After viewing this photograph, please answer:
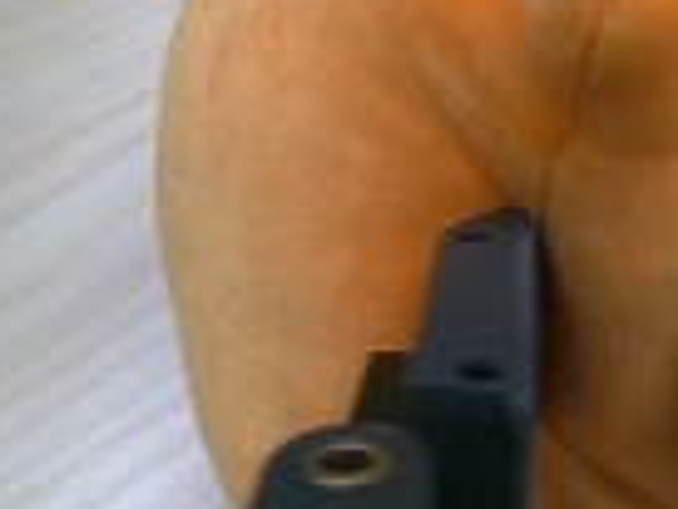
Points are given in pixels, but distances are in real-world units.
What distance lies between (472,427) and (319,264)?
38 mm

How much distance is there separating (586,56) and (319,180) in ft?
0.10

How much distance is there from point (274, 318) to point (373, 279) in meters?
0.01

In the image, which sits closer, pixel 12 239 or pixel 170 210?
pixel 170 210

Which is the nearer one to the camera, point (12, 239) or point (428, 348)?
point (428, 348)

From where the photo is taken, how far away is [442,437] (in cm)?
7.5

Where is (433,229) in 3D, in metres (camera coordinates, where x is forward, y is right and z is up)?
(0.103, 0.009, 0.002)

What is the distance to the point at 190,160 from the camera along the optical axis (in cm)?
12.0

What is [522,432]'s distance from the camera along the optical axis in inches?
2.89

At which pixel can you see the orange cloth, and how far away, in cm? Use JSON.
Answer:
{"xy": [611, 71], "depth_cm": 8.6}

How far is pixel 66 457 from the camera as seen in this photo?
0.632 feet

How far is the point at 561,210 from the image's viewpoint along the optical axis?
0.10m

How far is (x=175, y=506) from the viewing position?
18.6 centimetres

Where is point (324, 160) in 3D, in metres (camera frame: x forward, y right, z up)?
(0.105, -0.001, 0.009)

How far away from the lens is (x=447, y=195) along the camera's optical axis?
0.10 meters

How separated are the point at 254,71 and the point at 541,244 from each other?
0.110 feet

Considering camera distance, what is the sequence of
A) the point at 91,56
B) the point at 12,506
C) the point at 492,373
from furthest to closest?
the point at 91,56, the point at 12,506, the point at 492,373

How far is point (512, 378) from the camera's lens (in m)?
0.07
